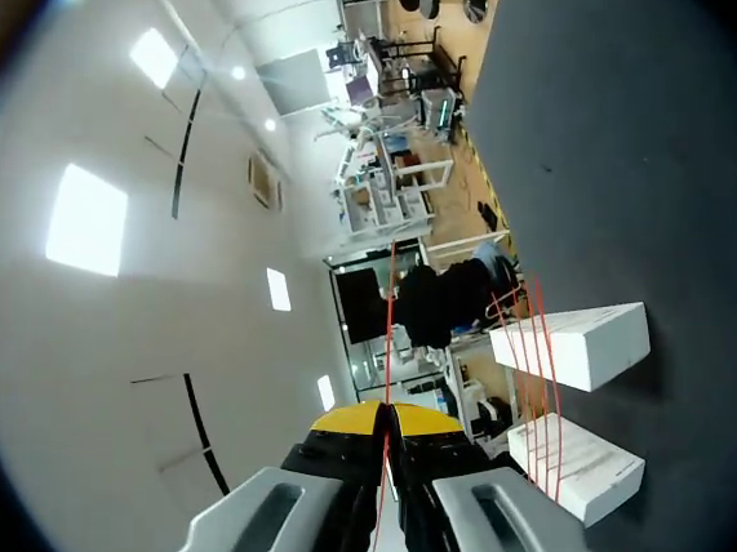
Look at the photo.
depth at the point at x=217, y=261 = 2.460m
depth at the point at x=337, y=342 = 6.188m
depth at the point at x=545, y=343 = 0.262m
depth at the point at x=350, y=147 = 2.507m
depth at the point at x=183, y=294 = 1.855m
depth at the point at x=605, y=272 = 0.245m
